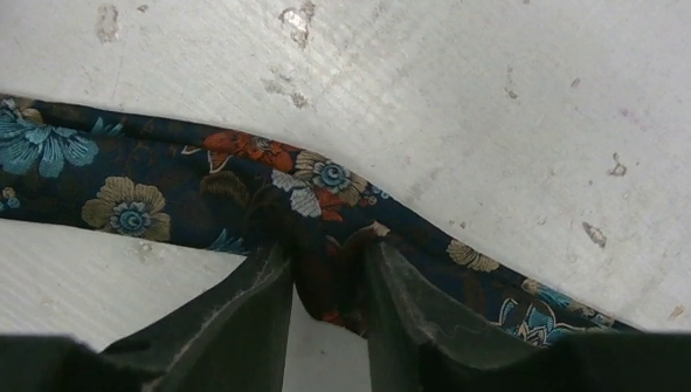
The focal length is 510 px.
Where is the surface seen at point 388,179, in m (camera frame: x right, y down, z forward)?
(0.014, -0.005, 0.168)

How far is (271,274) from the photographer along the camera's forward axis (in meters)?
0.111

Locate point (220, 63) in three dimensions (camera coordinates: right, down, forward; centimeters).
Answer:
(-4.0, -4.2, 16.0)

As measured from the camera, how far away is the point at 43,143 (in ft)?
0.507

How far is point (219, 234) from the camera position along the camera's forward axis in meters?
0.161

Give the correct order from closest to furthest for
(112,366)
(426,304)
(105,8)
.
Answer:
(112,366) < (426,304) < (105,8)

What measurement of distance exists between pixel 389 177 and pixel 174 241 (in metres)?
0.073

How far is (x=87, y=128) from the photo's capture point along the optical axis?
6.20 inches

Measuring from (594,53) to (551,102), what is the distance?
0.86 inches

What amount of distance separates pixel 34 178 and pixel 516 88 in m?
0.157

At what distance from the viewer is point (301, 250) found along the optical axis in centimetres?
15.5

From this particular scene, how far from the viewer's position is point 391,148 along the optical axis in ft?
0.548

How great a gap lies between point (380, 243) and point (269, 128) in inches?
2.13

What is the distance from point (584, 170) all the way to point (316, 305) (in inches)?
3.97

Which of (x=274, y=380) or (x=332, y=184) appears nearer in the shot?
(x=274, y=380)

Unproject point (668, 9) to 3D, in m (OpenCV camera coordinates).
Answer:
(0.108, -0.062, 0.169)

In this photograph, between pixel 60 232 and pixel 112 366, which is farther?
pixel 60 232

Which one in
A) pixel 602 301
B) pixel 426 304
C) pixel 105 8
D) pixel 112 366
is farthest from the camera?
pixel 602 301

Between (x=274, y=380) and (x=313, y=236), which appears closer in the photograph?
(x=274, y=380)

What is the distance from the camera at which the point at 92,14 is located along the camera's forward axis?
0.156 meters

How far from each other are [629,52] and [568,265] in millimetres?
74

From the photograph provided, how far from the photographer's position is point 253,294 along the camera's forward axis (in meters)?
0.098

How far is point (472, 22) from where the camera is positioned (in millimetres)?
165
